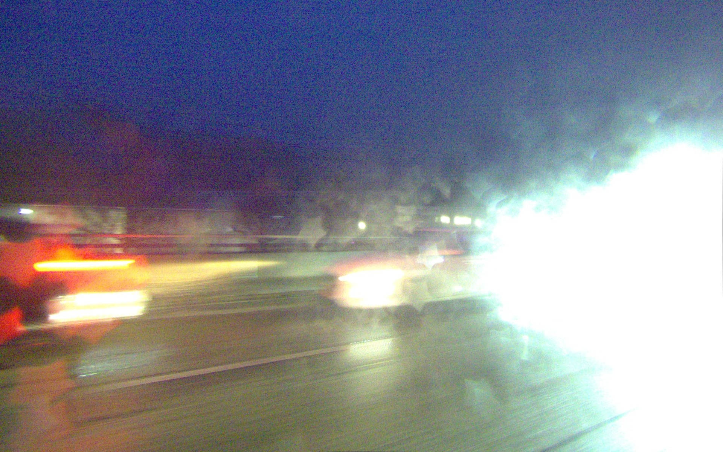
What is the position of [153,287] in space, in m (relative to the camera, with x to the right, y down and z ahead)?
(-3.72, 1.00, 6.54)

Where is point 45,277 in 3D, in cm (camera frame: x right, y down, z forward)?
(-326, 48, 379)

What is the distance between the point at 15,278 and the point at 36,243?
0.39 m

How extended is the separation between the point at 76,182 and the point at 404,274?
47915 millimetres

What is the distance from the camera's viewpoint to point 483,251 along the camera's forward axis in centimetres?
704

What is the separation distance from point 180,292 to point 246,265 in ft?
4.08

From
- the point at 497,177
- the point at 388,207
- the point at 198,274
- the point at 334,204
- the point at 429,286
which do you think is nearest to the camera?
the point at 429,286

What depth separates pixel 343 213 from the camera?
3848cm

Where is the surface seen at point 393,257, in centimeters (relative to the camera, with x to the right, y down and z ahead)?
(50, 48, 638)

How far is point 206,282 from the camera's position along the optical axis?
6881 mm

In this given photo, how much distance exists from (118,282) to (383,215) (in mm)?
74981

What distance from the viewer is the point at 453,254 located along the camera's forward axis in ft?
21.8

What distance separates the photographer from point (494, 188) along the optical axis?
96.8 ft

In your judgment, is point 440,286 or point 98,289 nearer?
point 98,289

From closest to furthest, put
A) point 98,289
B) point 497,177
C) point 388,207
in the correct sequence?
1. point 98,289
2. point 497,177
3. point 388,207

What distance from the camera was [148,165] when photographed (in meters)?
32.0

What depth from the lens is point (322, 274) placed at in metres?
8.07

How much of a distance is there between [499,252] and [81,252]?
653 centimetres

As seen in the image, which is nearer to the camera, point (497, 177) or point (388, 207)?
point (497, 177)

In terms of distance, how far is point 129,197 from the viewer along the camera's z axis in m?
30.5

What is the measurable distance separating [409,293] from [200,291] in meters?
3.78

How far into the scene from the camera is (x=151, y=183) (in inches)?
1268

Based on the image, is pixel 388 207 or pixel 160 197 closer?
pixel 160 197
